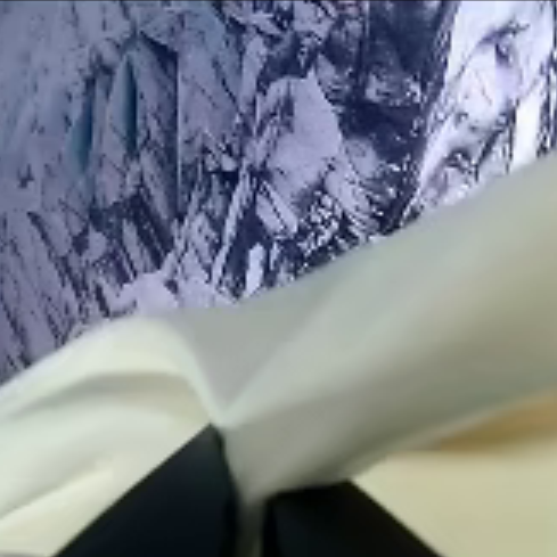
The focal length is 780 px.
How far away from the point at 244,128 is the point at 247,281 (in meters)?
0.070

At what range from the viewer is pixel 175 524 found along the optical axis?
10.4cm

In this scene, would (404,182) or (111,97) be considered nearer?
(404,182)

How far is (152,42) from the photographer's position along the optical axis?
1.341 ft

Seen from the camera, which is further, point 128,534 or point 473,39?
point 473,39

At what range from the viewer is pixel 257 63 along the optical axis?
35.2 cm

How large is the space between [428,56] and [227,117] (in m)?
0.109

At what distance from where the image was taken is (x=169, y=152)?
0.404 metres

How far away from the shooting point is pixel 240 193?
365 mm

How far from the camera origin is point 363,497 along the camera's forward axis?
0.407 ft

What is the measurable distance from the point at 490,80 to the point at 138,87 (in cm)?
20.8

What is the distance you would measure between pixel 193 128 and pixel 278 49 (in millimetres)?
66

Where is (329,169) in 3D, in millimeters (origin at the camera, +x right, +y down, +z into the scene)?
(21, -45, 326)

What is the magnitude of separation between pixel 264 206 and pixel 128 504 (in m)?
0.252

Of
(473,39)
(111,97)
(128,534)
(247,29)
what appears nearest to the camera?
(128,534)

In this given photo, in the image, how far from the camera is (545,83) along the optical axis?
0.866ft

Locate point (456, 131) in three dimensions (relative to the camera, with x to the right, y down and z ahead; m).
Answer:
(0.062, -0.052, 0.286)

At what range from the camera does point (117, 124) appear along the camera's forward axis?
438 mm

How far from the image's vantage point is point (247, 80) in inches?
14.06

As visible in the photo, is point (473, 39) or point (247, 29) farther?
point (247, 29)

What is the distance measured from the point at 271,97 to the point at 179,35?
75 millimetres

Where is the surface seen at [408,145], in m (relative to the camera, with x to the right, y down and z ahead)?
(0.048, -0.049, 0.299)

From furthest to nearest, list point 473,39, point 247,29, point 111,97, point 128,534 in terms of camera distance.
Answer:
point 111,97 > point 247,29 > point 473,39 > point 128,534
